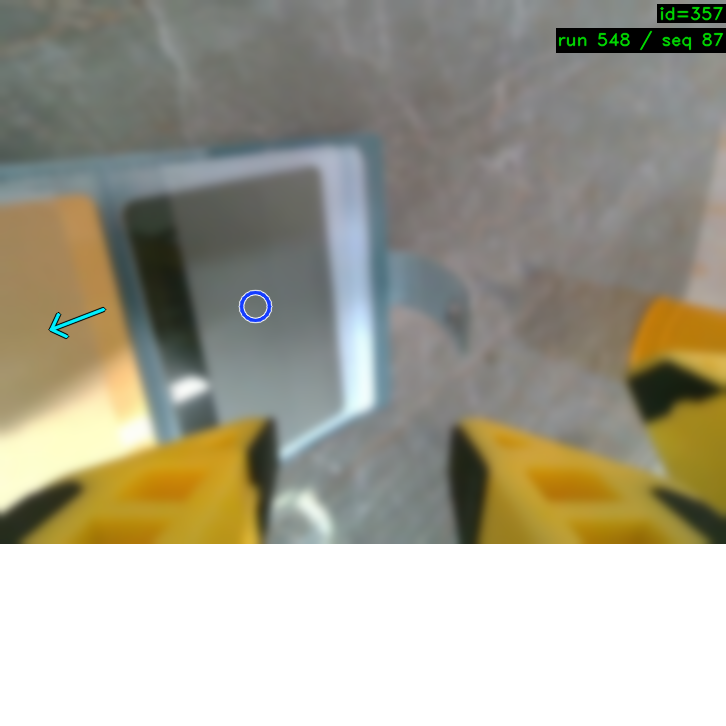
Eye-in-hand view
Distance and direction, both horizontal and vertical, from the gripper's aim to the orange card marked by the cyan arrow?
left: 6.6 centimetres and up: 2.0 centimetres
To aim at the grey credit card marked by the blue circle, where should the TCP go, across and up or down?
left: 3.0 centimetres and up: 0.9 centimetres
